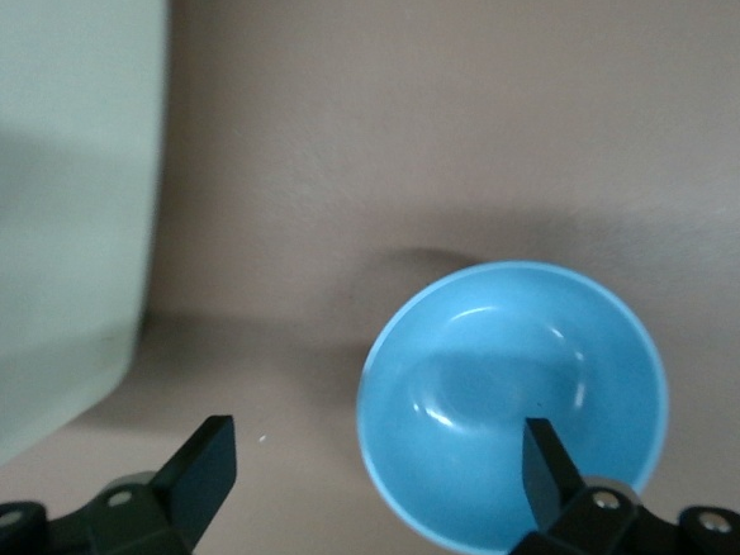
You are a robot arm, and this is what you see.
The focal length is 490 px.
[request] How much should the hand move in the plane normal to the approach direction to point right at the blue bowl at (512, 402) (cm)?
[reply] 6.5 centimeters to the right, then 2.0 centimeters down.
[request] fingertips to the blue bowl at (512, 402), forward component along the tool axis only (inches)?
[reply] 3.7 inches.
